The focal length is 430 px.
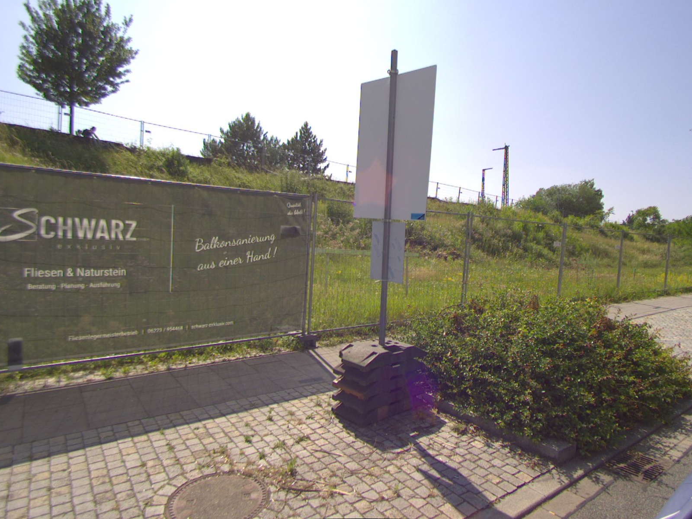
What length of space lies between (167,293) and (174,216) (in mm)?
802

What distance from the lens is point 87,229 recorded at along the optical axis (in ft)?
13.8

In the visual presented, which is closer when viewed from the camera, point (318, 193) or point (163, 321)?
point (163, 321)

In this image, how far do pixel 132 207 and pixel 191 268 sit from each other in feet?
2.75

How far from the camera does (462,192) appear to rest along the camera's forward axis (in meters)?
40.7

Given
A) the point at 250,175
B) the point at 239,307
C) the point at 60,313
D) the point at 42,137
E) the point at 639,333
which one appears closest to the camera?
the point at 60,313

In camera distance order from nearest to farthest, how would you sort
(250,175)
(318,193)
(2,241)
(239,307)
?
(2,241)
(239,307)
(318,193)
(250,175)

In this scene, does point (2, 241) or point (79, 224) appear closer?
point (2, 241)

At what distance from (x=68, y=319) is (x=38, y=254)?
0.66 meters

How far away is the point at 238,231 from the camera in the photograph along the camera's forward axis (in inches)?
202

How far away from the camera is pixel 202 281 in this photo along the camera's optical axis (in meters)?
4.92

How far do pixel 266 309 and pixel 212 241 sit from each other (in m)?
1.12

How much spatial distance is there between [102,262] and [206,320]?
1.25m

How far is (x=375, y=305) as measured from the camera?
23.9 ft

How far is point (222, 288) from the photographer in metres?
5.03

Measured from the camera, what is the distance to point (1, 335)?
396 cm

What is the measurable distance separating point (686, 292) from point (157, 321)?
671 inches

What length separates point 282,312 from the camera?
5555 mm

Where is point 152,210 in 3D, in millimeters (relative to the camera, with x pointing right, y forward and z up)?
(-2017, 4579, 492)

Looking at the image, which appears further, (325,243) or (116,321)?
(325,243)

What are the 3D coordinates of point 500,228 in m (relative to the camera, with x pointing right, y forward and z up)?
(10.09, 27.52, 1.97)

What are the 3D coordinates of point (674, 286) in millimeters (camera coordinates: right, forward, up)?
(11487, 14554, -891)

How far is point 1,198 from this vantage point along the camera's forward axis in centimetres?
385
